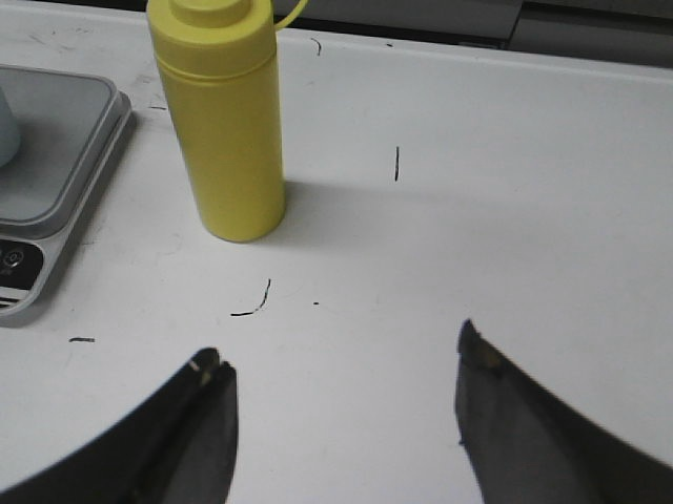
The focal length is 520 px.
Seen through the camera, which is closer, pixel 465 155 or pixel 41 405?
pixel 41 405

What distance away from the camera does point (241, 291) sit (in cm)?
35.3

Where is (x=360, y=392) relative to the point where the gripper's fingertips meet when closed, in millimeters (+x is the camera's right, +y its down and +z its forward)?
(13, 61, 201)

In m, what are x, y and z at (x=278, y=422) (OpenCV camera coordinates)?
(-0.032, 0.107, 0.305)

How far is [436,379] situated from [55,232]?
26.6 cm

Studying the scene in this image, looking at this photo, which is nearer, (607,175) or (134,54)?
(607,175)

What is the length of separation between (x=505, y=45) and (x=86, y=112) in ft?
1.300

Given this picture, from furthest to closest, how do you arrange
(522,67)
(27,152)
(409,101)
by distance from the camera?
(522,67) → (409,101) → (27,152)

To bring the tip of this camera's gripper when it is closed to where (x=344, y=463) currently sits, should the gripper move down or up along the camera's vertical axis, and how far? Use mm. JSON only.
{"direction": "down", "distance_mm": 95}

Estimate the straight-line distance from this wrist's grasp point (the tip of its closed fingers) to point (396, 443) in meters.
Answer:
0.207

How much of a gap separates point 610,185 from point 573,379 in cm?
17.9

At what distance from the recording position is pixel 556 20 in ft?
1.632

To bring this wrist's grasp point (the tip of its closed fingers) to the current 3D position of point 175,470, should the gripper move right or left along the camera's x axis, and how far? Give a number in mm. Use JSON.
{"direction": "left", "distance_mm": 27}

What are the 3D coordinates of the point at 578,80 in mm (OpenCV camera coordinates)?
(234, -152, 497)

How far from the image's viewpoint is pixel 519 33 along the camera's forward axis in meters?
0.513

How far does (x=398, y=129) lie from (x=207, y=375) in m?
0.381

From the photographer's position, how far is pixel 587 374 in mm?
331

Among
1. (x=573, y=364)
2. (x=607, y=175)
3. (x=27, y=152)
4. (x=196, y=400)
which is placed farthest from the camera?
(x=607, y=175)

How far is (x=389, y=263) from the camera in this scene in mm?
372

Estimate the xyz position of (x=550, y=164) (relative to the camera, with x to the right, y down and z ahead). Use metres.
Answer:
(0.181, -0.063, 0.434)

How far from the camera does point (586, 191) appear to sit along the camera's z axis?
41.9 centimetres

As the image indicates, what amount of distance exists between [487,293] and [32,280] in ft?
0.975

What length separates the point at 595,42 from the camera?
0.511 m

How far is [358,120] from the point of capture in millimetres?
453

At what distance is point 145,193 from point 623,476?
38.1 centimetres

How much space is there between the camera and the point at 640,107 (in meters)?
0.480

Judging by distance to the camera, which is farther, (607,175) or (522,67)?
(522,67)
